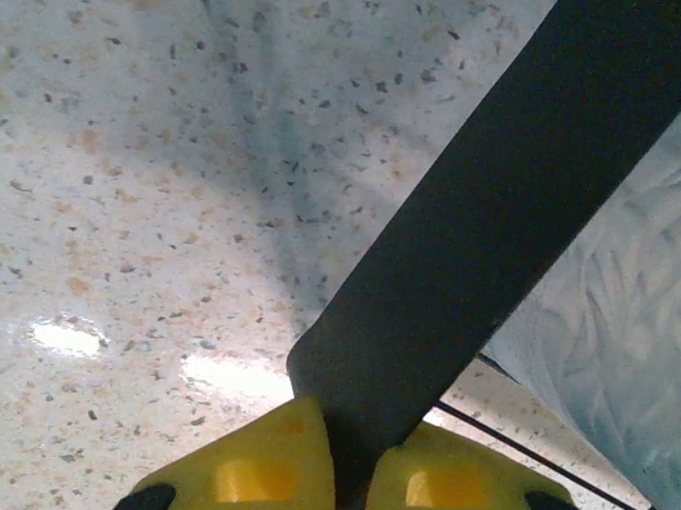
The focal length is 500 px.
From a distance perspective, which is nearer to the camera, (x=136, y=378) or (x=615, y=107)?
(x=615, y=107)

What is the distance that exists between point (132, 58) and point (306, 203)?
51mm

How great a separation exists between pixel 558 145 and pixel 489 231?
0.017 metres

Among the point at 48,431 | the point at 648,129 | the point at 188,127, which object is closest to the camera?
the point at 648,129

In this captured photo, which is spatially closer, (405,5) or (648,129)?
(648,129)

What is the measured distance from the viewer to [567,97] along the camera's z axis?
0.271 feet

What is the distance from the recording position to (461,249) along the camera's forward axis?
8.7 centimetres

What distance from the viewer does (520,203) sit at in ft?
0.265

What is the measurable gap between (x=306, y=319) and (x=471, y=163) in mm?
68

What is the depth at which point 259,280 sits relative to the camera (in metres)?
0.135

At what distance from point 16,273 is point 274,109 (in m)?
0.073

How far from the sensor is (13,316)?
12.3 cm

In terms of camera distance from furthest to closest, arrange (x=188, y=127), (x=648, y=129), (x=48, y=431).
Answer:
(x=48, y=431) → (x=188, y=127) → (x=648, y=129)

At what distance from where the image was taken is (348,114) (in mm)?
123

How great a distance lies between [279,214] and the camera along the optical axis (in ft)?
0.423

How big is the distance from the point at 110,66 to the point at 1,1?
0.87 inches

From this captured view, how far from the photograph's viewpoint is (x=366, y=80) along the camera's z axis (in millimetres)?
121

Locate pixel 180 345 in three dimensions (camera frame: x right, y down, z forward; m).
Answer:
(-0.043, 0.024, 0.137)

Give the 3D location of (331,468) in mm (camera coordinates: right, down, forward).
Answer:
(-1, 30, 71)

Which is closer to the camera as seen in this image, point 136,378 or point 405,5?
point 405,5

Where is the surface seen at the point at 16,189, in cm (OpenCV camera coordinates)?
(-7.3, -1.5, 11.2)

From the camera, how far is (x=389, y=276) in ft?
0.331

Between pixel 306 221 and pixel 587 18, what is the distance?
2.99 inches
